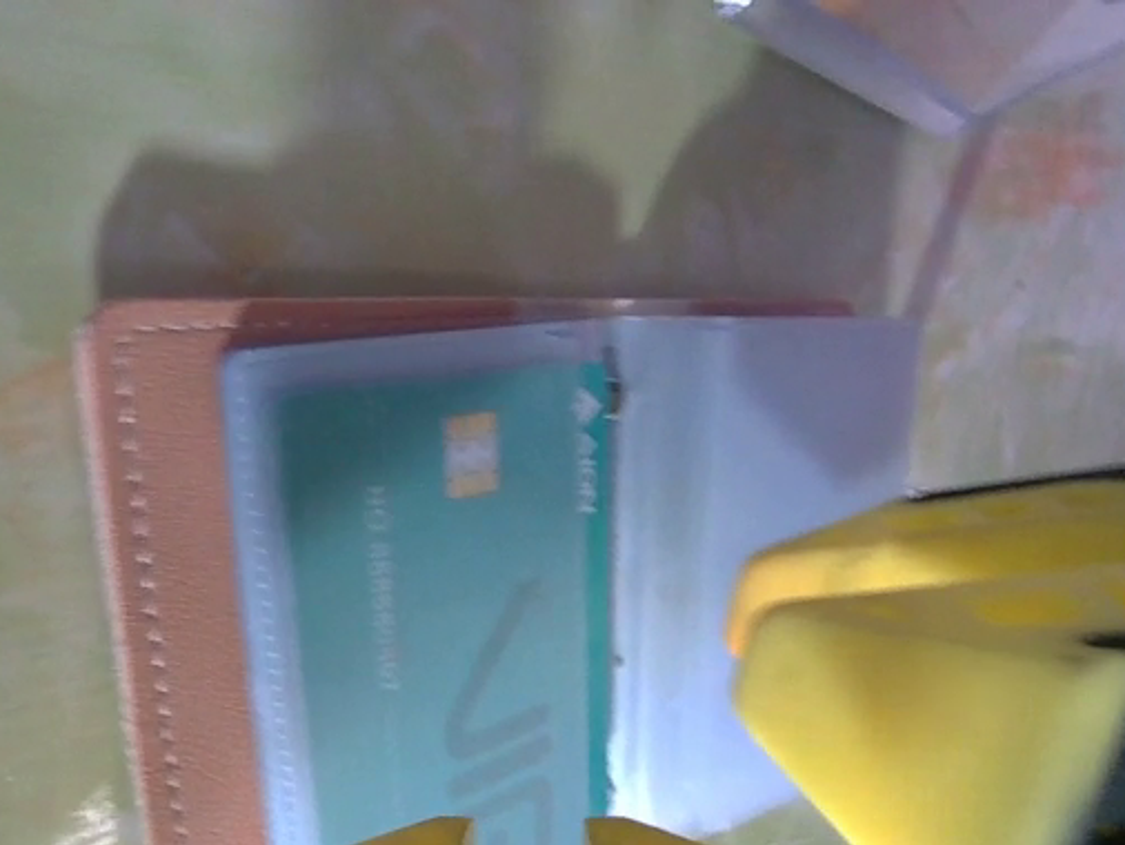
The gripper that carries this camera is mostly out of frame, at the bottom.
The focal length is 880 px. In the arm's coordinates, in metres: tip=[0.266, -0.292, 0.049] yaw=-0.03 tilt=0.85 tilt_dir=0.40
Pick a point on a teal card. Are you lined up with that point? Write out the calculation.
Teal card: pixel (452, 623)
Spot straight below the gripper: (388, 736)
Error right in the picture ≈ 0.011 m
Error up in the picture ≈ 0.013 m
Picture right, in the arm's axes = (cos(yaw), sin(yaw)) = (cos(-0.03), sin(-0.03)) = (1.000, -0.030)
Picture up, in the arm's axes = (-sin(yaw), cos(yaw)) = (0.030, 1.000)
Move = error right × picture right + error up × picture up = 0.011 × (1.000, -0.030) + 0.013 × (0.030, 1.000) = (0.011, 0.013) m
New position = tip + move = (0.266, -0.292) + (0.011, 0.013) = (0.277, -0.279) m
Distance to move = √(0.011² + 0.013²) = 0.017 m
Lined up (within 0.02 m)? 0.017 < 0.02, so yes
